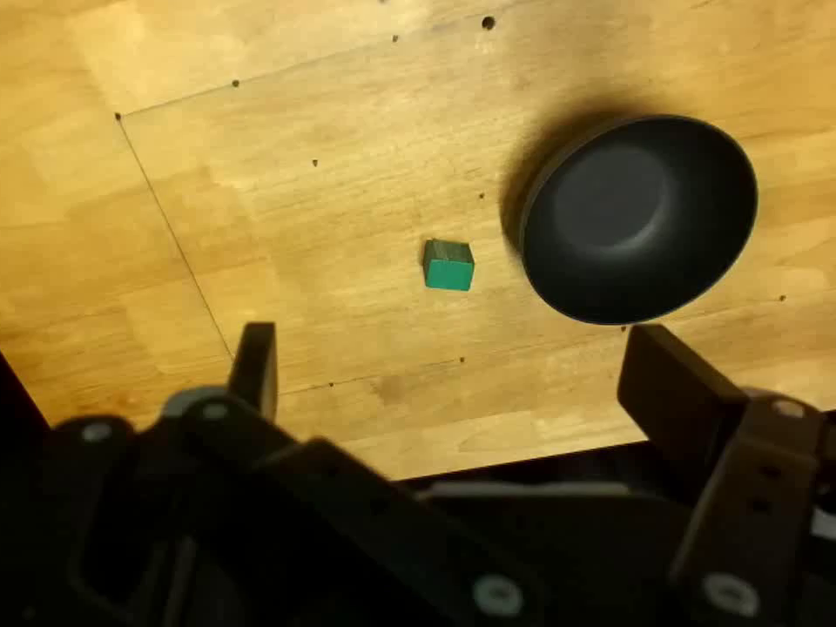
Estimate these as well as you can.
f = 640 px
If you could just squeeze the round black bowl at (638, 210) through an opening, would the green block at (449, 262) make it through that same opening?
Yes
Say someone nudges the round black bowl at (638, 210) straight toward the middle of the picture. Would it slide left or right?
Left
